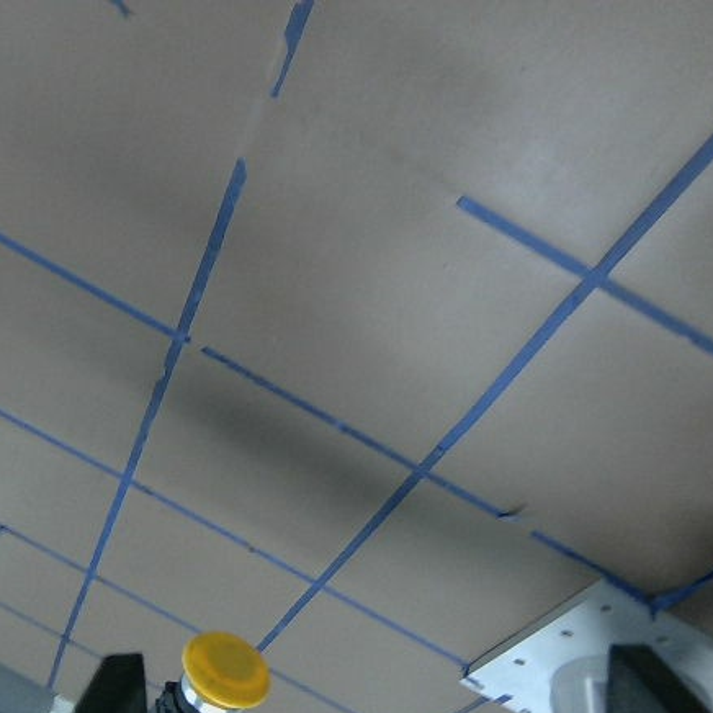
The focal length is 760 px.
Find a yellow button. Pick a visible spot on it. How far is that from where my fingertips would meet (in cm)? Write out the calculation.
Where the fingertips would meet: pixel (371, 666), depth ~ 16.0 cm
Yellow button: pixel (226, 671), depth ~ 44.9 cm
Forward = object depth - fingertip depth = 44.9 - 16.0 = 28.9 cm
Right of the fingertips ~ -6.4 cm
Down from the fingertips ~ 10.7 cm
Total distance = sqrt(forward**2 + right**2 + down**2) = sqrt(28.9**2 + (-6.4)**2 + 10.7**2) = 31.5 cm
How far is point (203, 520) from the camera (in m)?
0.827
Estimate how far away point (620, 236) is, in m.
0.471
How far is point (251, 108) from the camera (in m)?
0.495
